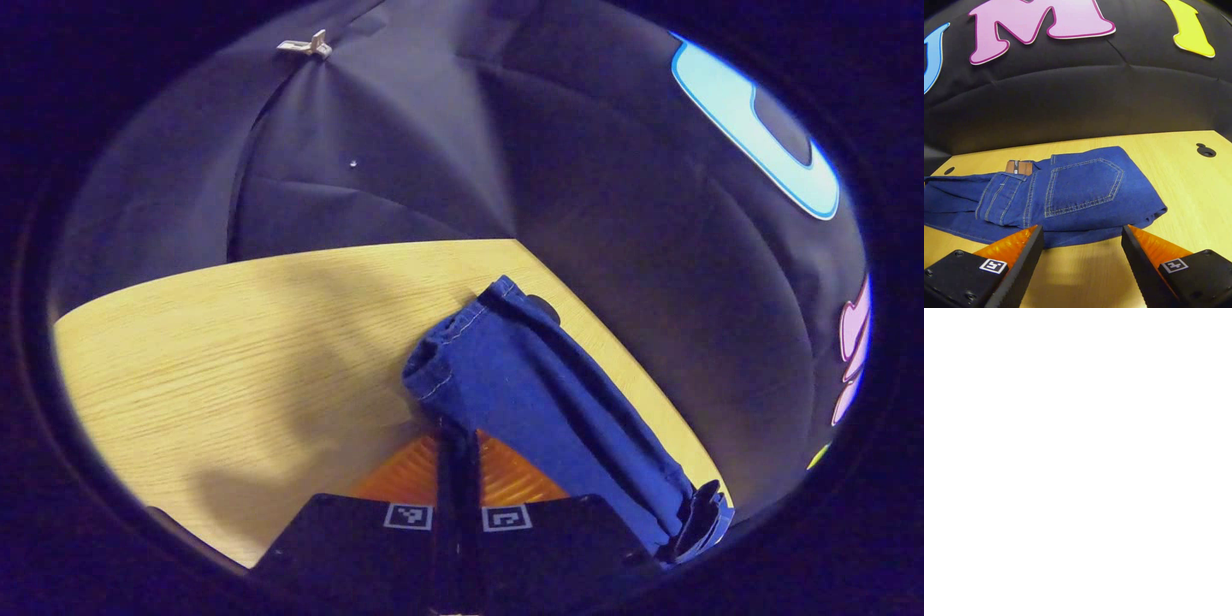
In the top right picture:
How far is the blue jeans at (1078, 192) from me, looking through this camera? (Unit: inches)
Approx. 8.9 in.
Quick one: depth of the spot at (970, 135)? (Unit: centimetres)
Approx. 44.7 cm.
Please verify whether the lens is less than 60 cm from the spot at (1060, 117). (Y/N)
Y.
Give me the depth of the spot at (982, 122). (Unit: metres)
Approx. 0.409 m.
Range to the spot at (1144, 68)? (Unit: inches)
Approx. 11.8 in.
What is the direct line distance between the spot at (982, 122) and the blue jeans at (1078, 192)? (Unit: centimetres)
Approx. 38.9 cm.
